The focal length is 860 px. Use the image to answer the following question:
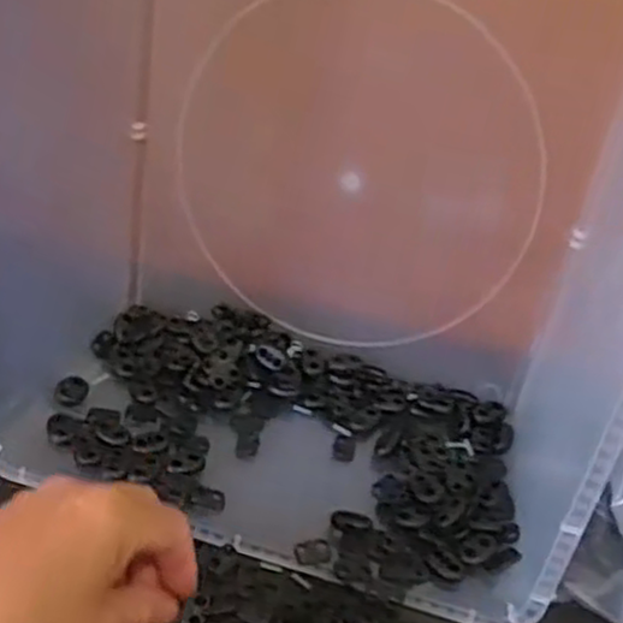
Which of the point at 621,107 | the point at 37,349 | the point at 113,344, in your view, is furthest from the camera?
the point at 113,344

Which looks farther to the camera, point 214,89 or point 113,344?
point 113,344

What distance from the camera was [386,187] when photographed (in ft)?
1.551

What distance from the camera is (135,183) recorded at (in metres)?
0.500

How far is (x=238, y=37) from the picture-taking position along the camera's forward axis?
17.84 inches

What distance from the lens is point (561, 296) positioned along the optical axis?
0.466 m

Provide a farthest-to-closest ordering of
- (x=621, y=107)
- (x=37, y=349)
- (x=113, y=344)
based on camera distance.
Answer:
1. (x=113, y=344)
2. (x=37, y=349)
3. (x=621, y=107)

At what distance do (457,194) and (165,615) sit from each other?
0.853 feet

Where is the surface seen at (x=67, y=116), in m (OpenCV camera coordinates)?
(-0.121, -0.095, 0.434)

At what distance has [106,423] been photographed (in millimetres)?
466

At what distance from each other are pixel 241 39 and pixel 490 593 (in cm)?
30.4

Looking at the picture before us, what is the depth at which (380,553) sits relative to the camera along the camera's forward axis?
1.370ft

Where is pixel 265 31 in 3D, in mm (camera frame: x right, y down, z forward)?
(-24, -139, 451)

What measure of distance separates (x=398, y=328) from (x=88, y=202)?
0.187 m

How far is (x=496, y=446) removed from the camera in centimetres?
48.3

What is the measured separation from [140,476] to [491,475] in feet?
0.621

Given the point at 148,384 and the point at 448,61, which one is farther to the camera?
the point at 148,384

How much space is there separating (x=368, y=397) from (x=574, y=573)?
150 mm

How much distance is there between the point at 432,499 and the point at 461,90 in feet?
0.678

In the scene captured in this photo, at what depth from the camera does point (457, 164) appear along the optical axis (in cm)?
45.6

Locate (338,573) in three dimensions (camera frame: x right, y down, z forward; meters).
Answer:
(0.013, 0.128, 0.408)

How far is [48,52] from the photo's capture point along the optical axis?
0.402m
